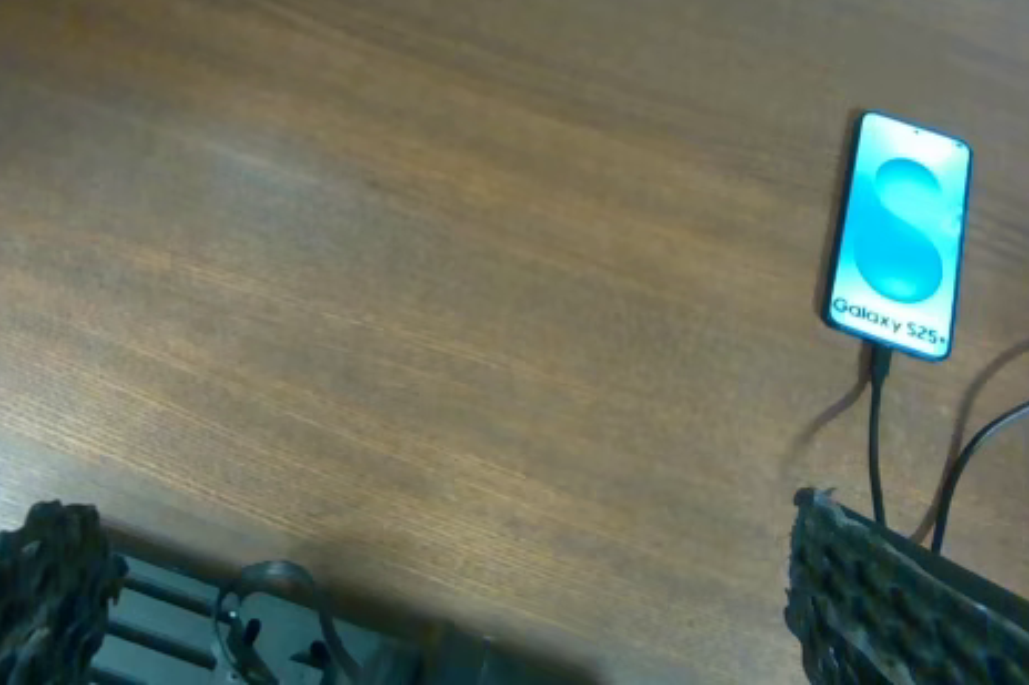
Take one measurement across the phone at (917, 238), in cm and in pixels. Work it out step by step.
Real size ≈ 7.9 cm
Edges: (840, 223), (964, 247)
Apparent size = √((964 - 840)² + (247 - 223)²) = 126 px
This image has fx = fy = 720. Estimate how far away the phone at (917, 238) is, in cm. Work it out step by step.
Distance = focal length · real size / apparent size = 720 · 7.9 / 126 = 45.1 cm
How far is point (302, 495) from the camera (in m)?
0.367
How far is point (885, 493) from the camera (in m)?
0.397
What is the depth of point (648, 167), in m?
0.450
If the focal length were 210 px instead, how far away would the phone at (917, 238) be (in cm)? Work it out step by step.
Distance = focal length · real size / apparent size = 210 · 7.9 / 126 = 13.2 cm
